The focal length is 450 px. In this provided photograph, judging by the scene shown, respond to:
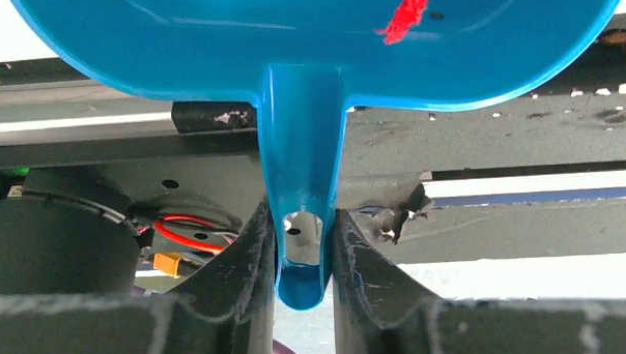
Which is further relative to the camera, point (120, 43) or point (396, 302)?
point (120, 43)

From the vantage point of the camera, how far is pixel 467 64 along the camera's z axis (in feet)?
0.324

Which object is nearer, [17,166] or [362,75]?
[362,75]

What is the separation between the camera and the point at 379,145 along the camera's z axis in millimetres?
160

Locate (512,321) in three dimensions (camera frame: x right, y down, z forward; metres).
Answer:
(0.015, 0.011, 0.033)

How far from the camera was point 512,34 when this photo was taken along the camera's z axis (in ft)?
0.318

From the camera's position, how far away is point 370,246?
0.105 meters

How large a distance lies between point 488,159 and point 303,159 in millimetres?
92

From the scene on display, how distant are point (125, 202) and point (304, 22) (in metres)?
0.104

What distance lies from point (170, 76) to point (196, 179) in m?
0.075

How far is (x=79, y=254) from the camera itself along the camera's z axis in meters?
0.150

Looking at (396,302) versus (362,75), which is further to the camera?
(362,75)

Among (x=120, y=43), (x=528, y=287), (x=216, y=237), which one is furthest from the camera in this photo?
(x=528, y=287)

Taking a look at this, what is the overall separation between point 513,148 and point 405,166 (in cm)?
4.0

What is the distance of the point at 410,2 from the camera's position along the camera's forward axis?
10.0 centimetres

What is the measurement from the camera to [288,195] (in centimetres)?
11.5

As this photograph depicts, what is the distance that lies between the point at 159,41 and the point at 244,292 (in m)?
0.062

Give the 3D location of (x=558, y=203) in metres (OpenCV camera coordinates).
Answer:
(0.104, 0.011, 0.187)

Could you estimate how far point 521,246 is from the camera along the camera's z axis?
0.222 m

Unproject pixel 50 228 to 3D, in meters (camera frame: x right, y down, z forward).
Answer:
(-0.087, 0.017, 0.147)

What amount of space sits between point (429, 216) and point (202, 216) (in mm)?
98

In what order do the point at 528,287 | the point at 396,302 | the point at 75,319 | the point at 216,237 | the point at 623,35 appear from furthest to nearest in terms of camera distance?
the point at 528,287
the point at 216,237
the point at 623,35
the point at 396,302
the point at 75,319

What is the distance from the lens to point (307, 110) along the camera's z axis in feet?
0.326
